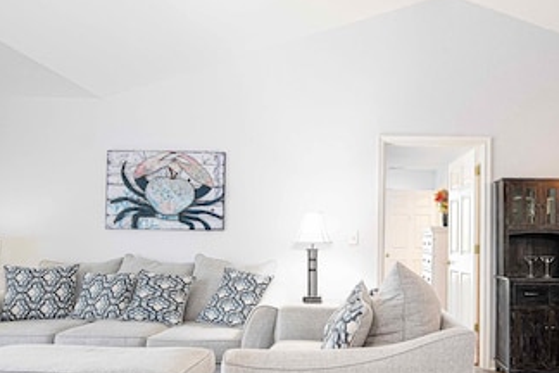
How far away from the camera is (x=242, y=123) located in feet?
16.4

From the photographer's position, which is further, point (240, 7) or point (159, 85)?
point (159, 85)

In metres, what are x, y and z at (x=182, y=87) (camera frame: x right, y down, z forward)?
(-0.84, -0.88, 5.11)

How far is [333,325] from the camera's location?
2.44m

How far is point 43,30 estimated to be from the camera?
3.93 meters

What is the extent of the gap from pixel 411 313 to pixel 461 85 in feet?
10.1

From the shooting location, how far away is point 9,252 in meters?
5.05

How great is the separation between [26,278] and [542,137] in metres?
4.47

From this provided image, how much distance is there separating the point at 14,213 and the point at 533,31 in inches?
195

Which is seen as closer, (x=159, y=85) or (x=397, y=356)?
(x=397, y=356)

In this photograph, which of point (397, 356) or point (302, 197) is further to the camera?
point (302, 197)

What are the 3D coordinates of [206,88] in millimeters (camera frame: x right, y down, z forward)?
(-629, -862, 5084)

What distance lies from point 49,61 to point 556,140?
4.21 metres

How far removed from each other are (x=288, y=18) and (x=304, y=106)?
76 centimetres

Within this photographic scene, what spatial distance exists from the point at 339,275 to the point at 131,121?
2325mm

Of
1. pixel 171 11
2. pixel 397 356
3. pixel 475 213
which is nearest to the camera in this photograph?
pixel 397 356

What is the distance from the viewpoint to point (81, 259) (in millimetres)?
5039

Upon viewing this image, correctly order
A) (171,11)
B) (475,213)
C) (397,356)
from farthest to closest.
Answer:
(475,213) → (171,11) → (397,356)

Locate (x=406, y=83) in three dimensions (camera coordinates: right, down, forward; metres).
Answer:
(1.17, -0.92, 4.84)

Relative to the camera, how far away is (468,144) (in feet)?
15.5

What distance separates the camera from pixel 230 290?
4114 millimetres

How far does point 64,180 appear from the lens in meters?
5.15

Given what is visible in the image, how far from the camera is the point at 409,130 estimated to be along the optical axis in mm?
4780
